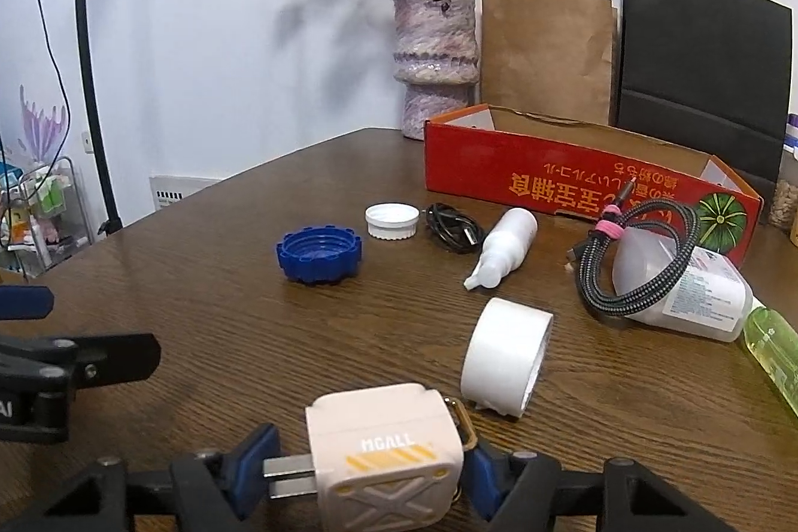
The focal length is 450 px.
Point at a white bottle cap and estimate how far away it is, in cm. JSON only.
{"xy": [390, 220], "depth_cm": 32.5}
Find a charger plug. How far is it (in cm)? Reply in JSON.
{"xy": [383, 466], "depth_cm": 10.8}
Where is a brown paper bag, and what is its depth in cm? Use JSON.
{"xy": [546, 42], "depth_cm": 51.7}
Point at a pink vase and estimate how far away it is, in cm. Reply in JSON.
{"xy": [436, 50], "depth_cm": 55.0}
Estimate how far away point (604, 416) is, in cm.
18.0
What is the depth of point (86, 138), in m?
1.279
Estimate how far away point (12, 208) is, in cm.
131.2
